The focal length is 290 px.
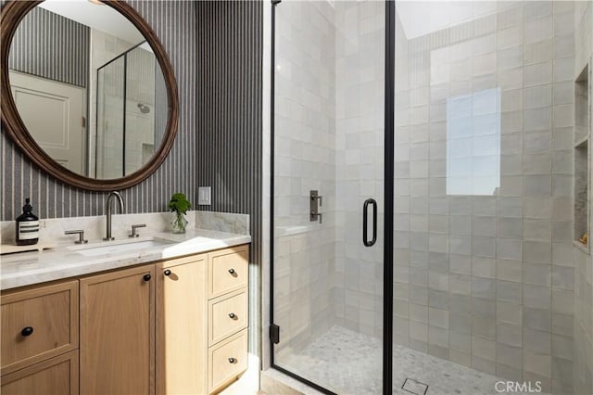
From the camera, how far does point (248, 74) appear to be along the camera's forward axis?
71.9 inches

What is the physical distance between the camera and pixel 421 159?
2064 mm

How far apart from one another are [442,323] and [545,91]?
160 cm

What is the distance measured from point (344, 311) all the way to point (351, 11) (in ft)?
6.43

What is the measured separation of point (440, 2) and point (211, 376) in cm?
274

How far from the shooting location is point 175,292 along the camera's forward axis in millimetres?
1377

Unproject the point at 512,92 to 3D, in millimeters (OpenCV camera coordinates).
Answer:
(1347, -655, 1821)

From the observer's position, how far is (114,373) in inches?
45.9

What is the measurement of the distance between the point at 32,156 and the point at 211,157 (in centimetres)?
91

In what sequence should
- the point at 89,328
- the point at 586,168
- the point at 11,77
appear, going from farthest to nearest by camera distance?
1. the point at 586,168
2. the point at 11,77
3. the point at 89,328

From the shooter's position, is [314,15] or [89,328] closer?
[89,328]

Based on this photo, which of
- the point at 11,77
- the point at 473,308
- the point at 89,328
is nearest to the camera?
the point at 89,328

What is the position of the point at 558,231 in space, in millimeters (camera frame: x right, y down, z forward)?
(1520, 196, 1698)

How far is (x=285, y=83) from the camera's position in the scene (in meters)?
1.87

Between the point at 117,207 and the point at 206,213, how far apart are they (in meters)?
0.53

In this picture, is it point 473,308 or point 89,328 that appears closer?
point 89,328

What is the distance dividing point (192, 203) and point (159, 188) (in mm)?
254

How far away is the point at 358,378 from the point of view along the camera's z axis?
66.1 inches

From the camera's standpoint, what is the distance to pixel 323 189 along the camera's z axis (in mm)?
1951

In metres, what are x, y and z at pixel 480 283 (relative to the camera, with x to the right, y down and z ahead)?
(1.22, 0.57, 1.93)

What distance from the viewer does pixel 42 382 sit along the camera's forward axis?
985mm

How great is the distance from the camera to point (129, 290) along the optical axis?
1213 millimetres

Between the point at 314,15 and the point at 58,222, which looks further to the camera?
the point at 314,15
